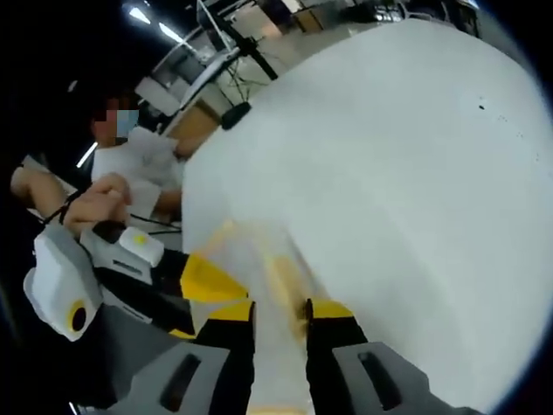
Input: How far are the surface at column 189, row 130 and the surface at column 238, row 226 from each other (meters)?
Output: approximately 1.785 m
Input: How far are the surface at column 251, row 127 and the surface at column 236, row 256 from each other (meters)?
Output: approximately 0.297 m
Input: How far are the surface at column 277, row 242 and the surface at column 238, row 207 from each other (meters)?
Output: approximately 0.104 m
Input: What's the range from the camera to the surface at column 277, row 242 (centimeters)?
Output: approximately 23.2 cm
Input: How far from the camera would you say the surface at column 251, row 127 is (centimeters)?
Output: approximately 40.4 cm
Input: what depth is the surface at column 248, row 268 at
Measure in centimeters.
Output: approximately 24.0 cm
